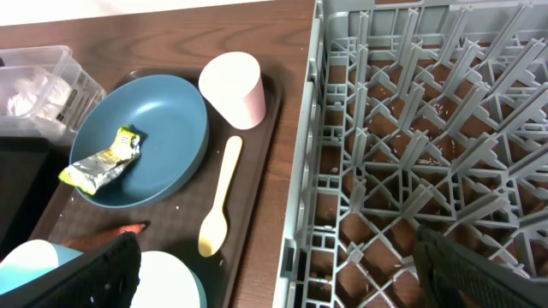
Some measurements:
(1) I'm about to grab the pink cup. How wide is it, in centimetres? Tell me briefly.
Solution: 9.5 centimeters
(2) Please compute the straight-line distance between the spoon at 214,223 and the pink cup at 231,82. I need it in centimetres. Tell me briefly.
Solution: Looks like 17.5 centimeters.
